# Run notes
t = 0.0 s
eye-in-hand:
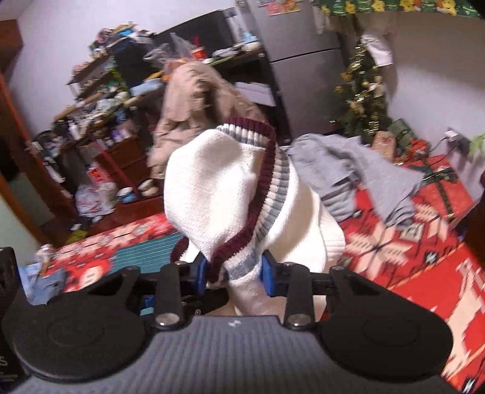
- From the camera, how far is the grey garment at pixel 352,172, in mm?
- 311 mm
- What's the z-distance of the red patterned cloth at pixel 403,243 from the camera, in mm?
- 228 mm
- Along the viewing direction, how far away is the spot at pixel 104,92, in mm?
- 1595 mm
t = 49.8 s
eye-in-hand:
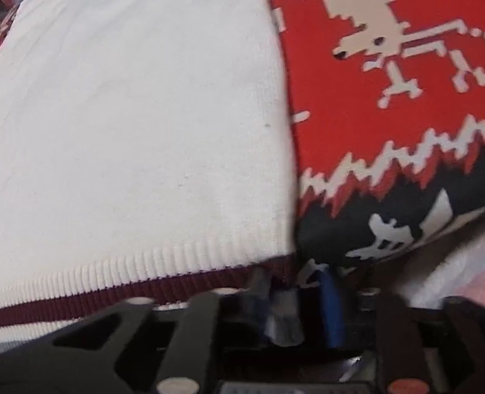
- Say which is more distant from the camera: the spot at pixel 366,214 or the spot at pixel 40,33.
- the spot at pixel 40,33
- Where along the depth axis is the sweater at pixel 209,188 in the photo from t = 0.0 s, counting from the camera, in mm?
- 121 mm
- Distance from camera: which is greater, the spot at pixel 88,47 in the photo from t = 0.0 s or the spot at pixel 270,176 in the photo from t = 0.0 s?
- the spot at pixel 88,47 in the photo from t = 0.0 s
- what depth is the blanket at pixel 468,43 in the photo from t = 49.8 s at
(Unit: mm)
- 156 mm
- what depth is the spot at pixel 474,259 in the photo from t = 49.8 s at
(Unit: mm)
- 134 mm
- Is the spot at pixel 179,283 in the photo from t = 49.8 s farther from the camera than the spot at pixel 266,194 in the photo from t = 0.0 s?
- yes
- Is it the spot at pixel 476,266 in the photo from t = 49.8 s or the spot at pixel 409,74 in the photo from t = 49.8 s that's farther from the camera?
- the spot at pixel 409,74 in the photo from t = 49.8 s
